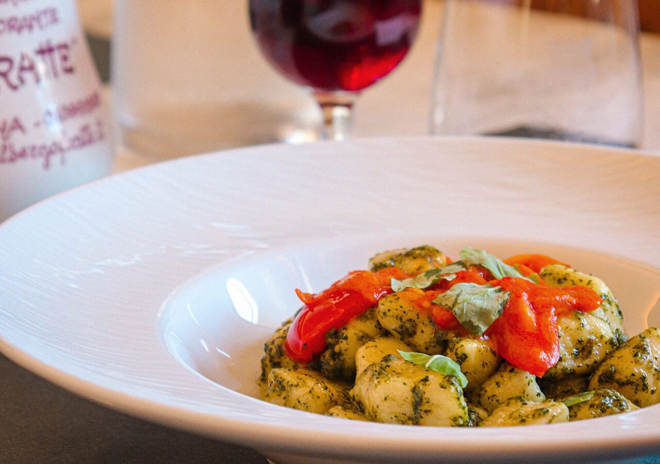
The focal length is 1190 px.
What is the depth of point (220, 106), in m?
0.659
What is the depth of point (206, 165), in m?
0.498
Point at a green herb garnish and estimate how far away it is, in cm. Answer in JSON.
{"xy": [474, 305], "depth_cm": 37.0}
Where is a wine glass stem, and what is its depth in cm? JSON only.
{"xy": [336, 115], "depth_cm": 58.8}
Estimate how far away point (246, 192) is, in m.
0.494
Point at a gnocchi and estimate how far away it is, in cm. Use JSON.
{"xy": [463, 344], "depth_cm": 36.4}
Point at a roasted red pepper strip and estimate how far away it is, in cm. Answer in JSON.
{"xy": [336, 310], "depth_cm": 39.3}
